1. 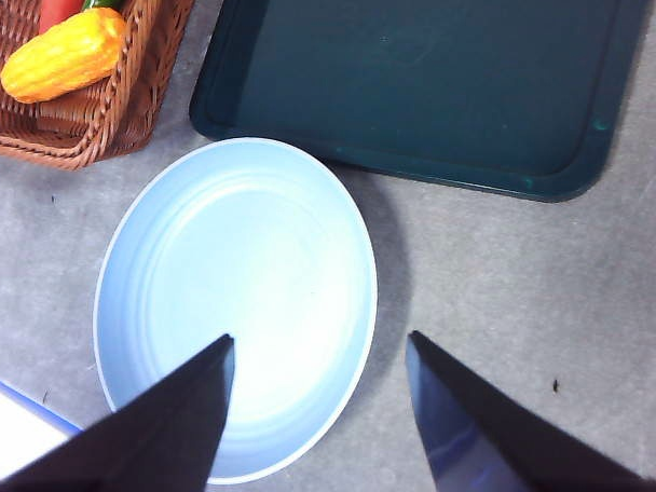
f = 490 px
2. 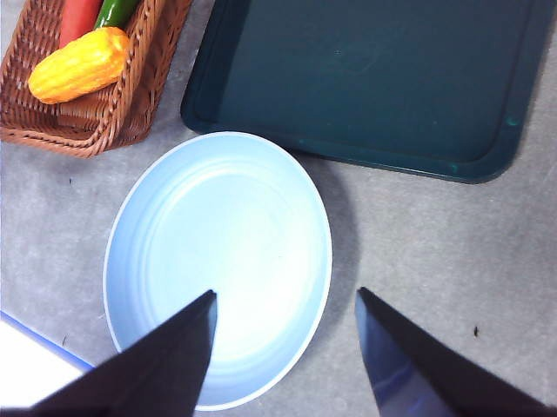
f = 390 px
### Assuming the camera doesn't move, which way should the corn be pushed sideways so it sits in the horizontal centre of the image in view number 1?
right

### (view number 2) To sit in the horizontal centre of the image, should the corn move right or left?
right

